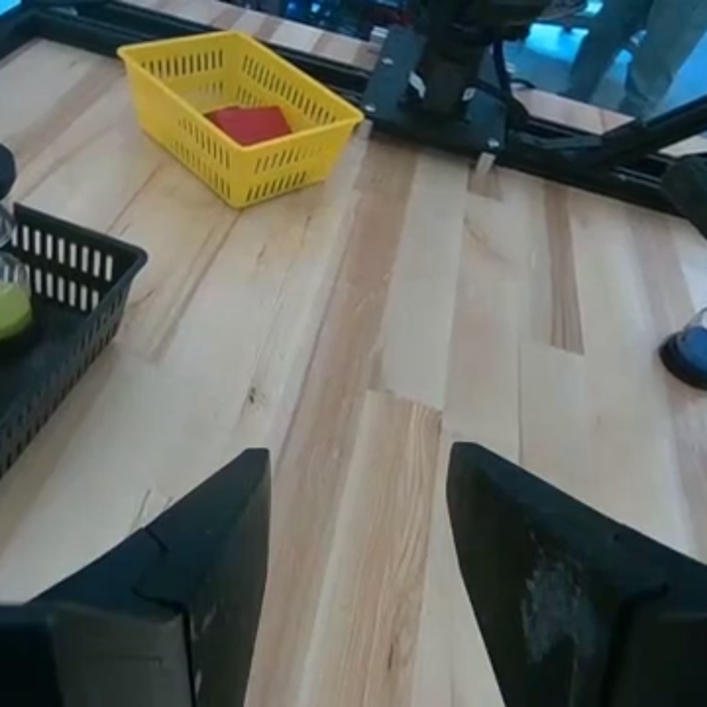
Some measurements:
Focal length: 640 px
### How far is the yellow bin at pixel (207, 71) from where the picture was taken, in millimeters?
about 516mm

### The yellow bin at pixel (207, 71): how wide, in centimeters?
about 17.1cm

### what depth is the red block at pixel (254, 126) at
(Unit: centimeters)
about 47.5cm

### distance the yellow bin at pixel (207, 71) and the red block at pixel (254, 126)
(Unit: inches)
about 3.3in

